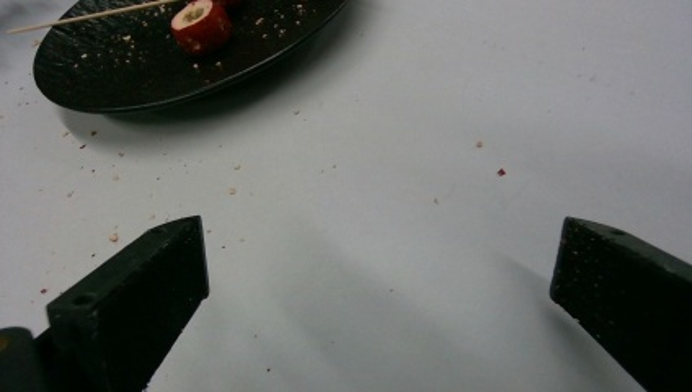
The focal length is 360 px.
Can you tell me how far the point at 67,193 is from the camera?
0.171m

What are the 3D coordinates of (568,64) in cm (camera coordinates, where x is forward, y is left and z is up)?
(15.5, -9.9, 5.8)

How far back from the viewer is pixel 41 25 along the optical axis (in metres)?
0.294

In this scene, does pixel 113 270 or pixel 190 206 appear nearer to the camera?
pixel 113 270

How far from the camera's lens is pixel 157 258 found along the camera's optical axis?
68 mm

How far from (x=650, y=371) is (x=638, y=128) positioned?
0.103 metres

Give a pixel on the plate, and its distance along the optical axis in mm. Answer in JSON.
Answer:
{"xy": [123, 66], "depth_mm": 209}

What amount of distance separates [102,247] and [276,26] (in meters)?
0.143

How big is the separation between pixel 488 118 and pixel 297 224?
0.293 ft

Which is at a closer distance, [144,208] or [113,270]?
[113,270]

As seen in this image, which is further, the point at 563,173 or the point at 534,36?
the point at 534,36

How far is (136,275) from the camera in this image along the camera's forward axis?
61mm

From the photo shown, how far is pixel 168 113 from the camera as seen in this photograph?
0.631ft

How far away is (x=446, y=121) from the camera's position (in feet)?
0.492

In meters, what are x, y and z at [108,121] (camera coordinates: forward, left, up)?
(0.199, 0.134, 0.042)

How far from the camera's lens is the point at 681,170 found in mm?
117

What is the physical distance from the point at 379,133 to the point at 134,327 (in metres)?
0.118

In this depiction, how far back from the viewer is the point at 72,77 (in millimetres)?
199
